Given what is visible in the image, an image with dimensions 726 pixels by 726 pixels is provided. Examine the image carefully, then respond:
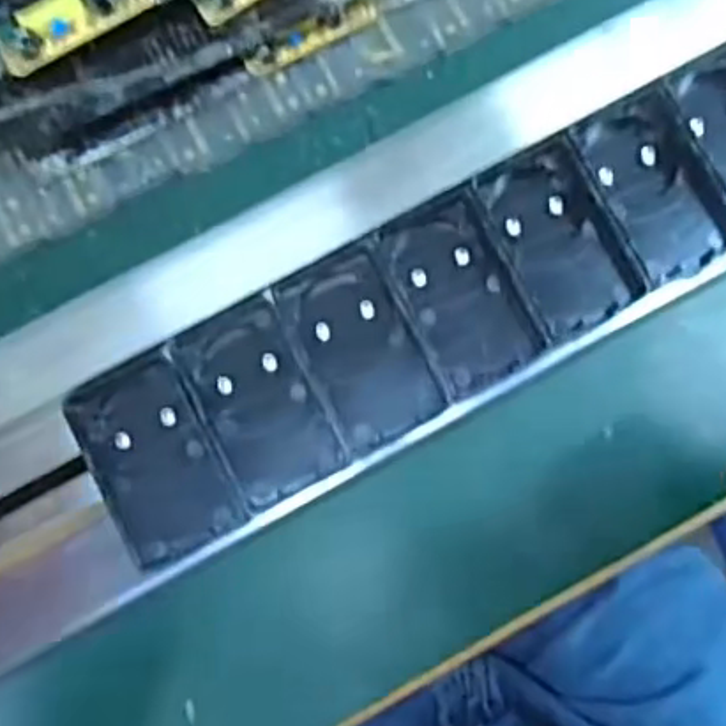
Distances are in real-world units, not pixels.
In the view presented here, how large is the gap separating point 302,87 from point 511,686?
0.336 meters

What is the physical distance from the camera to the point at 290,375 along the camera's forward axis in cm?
38.3

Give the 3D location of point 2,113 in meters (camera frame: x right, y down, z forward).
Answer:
(-0.151, -0.105, 0.416)

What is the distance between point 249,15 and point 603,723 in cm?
39.6

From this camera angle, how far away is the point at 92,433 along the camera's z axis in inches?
14.68

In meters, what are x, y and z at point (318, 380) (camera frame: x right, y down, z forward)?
(-0.017, 0.007, 0.377)

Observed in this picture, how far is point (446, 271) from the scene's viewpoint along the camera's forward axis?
0.387 m

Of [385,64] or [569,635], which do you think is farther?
[569,635]

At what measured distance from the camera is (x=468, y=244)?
0.385 m

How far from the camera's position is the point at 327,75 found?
0.451 meters

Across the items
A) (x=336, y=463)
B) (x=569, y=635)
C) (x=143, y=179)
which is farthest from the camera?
(x=569, y=635)

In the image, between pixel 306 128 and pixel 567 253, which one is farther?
pixel 306 128

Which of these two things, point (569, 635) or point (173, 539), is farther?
point (569, 635)

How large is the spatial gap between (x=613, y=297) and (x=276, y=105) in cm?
18.1

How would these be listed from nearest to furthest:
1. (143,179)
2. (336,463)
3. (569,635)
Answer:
(336,463)
(143,179)
(569,635)

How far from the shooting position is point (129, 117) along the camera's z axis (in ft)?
1.460

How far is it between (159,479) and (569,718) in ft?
0.909

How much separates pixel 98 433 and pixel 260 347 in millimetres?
69

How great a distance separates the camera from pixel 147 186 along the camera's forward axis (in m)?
0.449

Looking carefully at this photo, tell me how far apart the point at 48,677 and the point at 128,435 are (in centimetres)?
16.1

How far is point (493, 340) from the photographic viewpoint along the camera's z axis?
0.374 m

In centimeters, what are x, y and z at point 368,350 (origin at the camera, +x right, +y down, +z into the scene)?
(0.2, -0.5, 38.2)

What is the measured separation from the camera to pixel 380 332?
38.4cm
